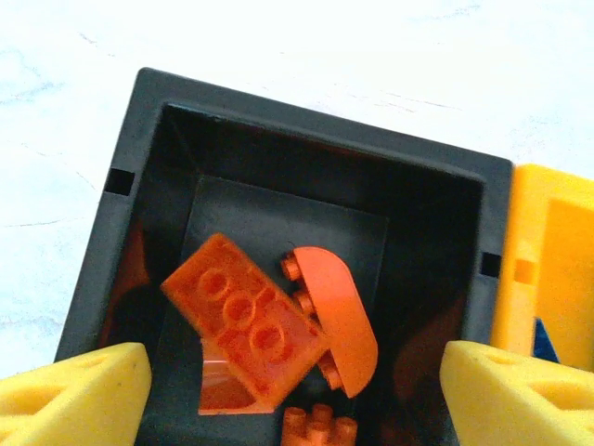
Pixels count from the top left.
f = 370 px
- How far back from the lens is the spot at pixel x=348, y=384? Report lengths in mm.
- I'd say 145 mm.
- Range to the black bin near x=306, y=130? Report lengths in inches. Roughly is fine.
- That's 4 in.
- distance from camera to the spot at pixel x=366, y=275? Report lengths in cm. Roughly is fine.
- Close to 18 cm.
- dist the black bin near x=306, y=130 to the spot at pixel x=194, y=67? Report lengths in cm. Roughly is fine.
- Just about 11 cm.
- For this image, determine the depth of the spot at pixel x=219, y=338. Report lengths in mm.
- 133 mm from the camera.
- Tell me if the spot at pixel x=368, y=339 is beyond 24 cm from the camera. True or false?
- false
